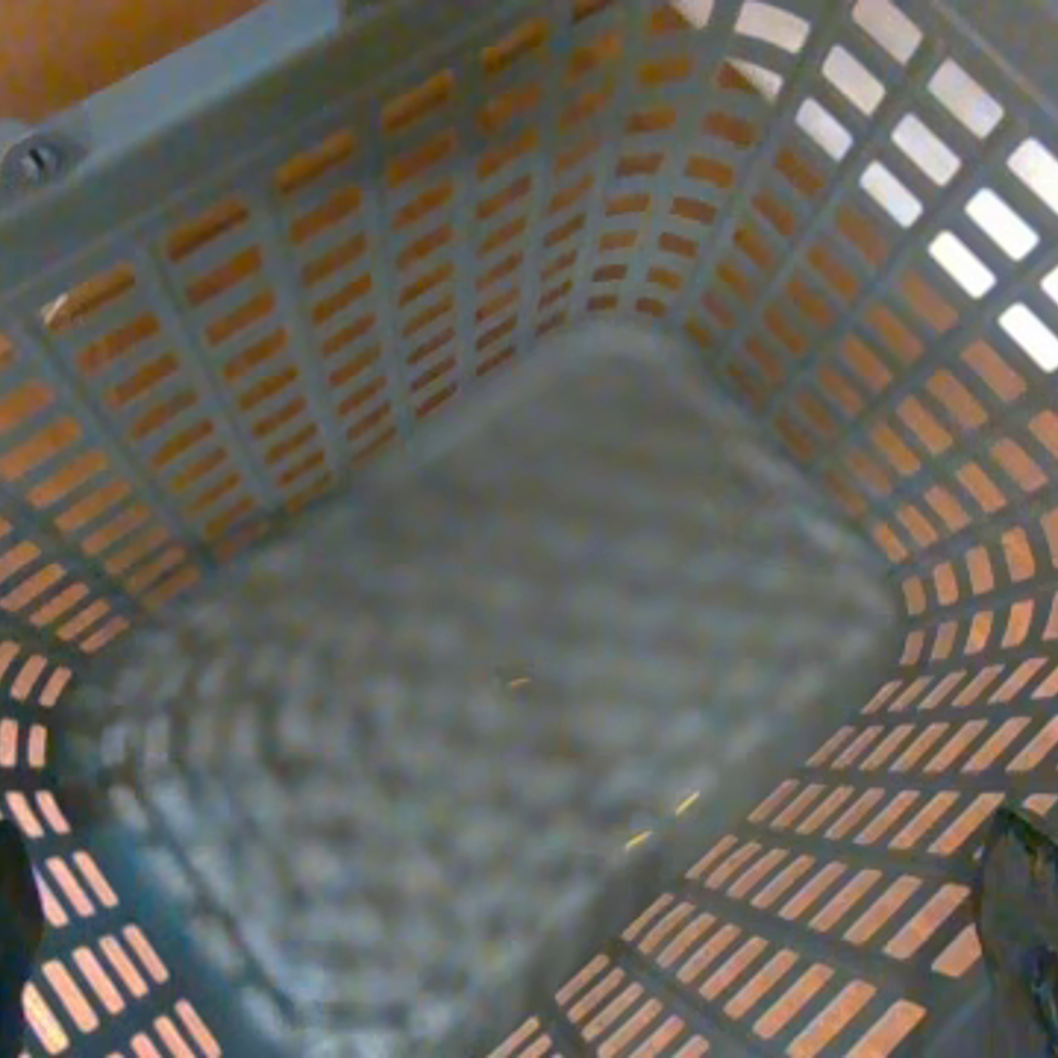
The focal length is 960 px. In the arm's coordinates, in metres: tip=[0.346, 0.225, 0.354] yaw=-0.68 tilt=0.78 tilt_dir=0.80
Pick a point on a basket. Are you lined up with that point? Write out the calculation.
Basket: pixel (542, 459)
Where the gripper would land if lowered vertically: (437, 855)
Error right in the image: about 0.045 m
Error up in the image: about 0.186 m
Image right, in the arm's axes = (cos(yaw), sin(yaw)) = (cos(-0.68), sin(-0.68)) = (0.778, -0.629)
Image up, in the arm's axes = (-sin(yaw), cos(yaw)) = (0.629, 0.778)
Move = error right * image right + error up * image up = 0.045 * (0.778, -0.629) + 0.186 * (0.629, 0.778) = (0.152, 0.116) m
New position = tip + move = (0.346, 0.225) + (0.152, 0.116) = (0.498, 0.341) m
Distance to move = sqrt(0.152^2 + 0.116^2) = 0.191 m
Lined up (within 0.02 m)? 0.191 >= 0.02, so no
